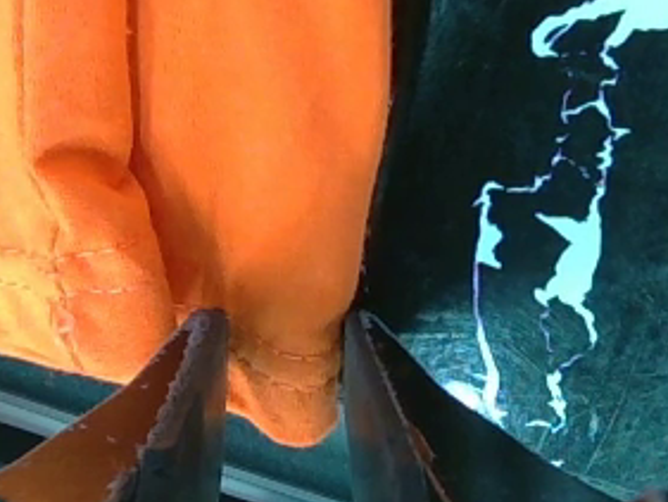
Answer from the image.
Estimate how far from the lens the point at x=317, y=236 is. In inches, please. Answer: 5.4
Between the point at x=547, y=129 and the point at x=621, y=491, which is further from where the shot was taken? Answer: point at x=621, y=491
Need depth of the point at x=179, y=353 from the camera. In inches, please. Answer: 4.9
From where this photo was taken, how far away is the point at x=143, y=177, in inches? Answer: 5.4
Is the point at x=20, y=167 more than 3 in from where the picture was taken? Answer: Yes.
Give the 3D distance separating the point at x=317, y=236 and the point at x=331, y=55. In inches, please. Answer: 1.1
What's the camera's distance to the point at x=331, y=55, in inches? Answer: 4.9
